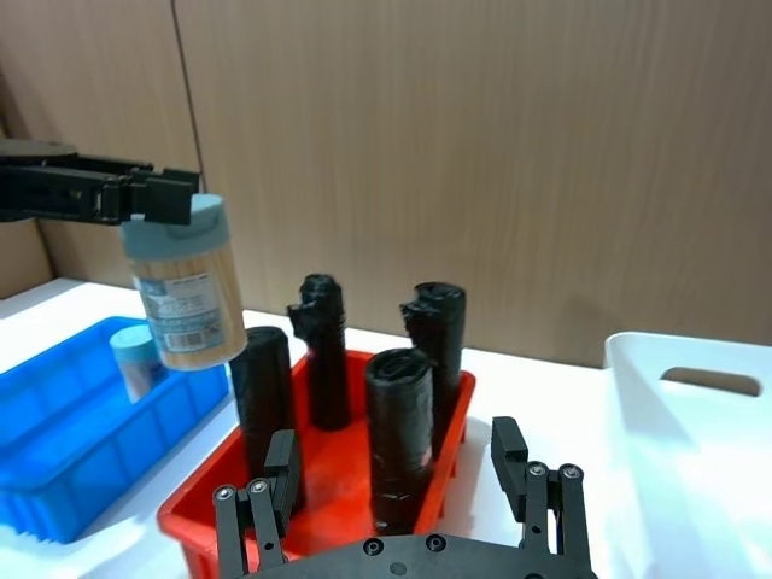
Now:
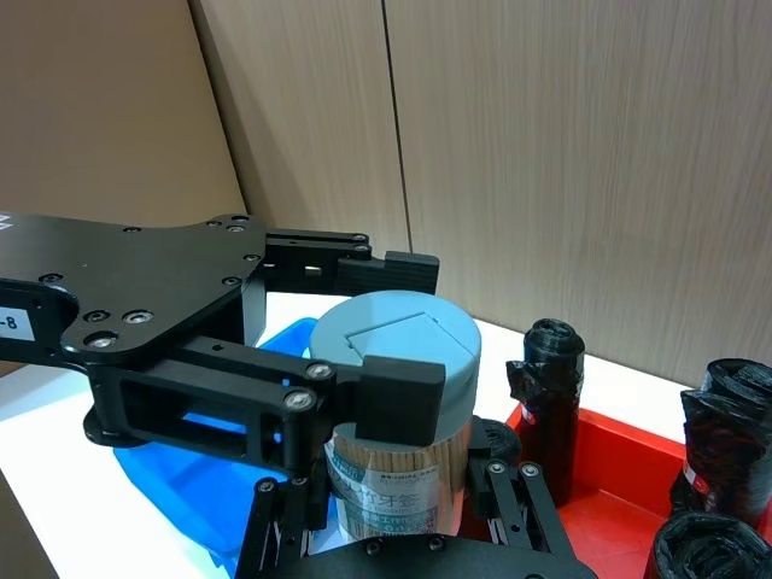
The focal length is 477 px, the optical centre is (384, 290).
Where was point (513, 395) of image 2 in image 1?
[296, 334]
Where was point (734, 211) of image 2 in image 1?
[444, 205]
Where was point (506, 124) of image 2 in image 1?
[288, 146]
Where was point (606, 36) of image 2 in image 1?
[350, 82]
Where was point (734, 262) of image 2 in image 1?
[450, 242]
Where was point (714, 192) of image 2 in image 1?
[431, 192]
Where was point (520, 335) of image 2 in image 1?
hidden
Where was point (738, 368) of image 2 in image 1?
[432, 287]
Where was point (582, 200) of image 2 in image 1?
[349, 204]
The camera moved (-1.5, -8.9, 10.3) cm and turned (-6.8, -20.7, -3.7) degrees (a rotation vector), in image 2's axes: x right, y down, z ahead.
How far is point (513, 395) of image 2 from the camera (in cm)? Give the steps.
Match in image 1: (296, 334)
Lens distortion: small
Corrected for the turn = (296, 334) rotated by (6.8, 20.7, 3.7) degrees = (470, 277)
Parallax in y = 277 − 395 = -118 px
Pixels from centre = 277 − 290 = -13 px
Depth = (focal length × move down − pixels from centre × move ahead) ÷ parallax = (477 × (-8.9) − (-13) × 10.3) ÷ (-118) = (-4245.3 − (-133.9)) ÷ (-118) = -4111.4 ÷ (-118) = 34.8 cm
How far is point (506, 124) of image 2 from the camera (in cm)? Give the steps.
Match in image 1: (288, 146)
Lens distortion: small
Corrected for the turn = (288, 146) rotated by (6.8, 20.7, 3.7) degrees = (474, 81)
Parallax in y = 81 − 124 = -43 px
Pixels from centre = 81 − 290 = -209 px
Depth = (focal length × move down − pixels from centre × move ahead) ÷ parallax = (477 × (-8.9) − (-209) × 10.3) ÷ (-43) = (-4245.3 − (-2152.7)) ÷ (-43) = -2092.6 ÷ (-43) = 48.7 cm
